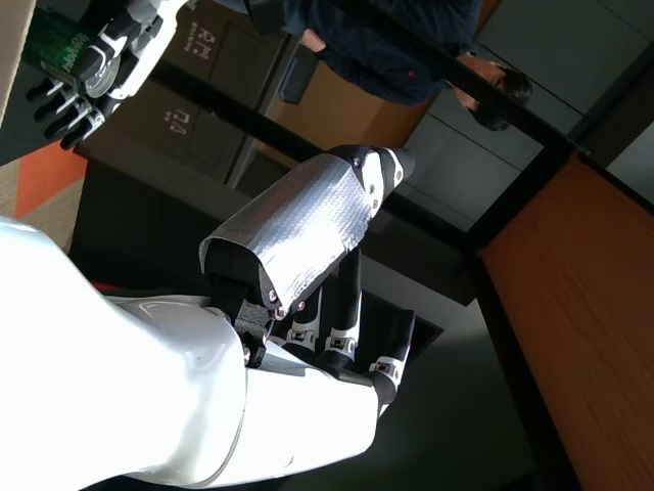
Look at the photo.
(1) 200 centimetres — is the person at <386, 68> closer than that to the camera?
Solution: yes
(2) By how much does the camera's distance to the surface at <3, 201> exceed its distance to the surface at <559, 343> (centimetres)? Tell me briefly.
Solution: Around 131.3 centimetres, I think.
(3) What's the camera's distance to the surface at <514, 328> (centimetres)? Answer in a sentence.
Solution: The depth is 68.8 centimetres.
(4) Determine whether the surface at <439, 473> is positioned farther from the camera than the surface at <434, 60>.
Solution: yes
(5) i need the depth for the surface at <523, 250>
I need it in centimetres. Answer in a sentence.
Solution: It's 76.1 centimetres away.
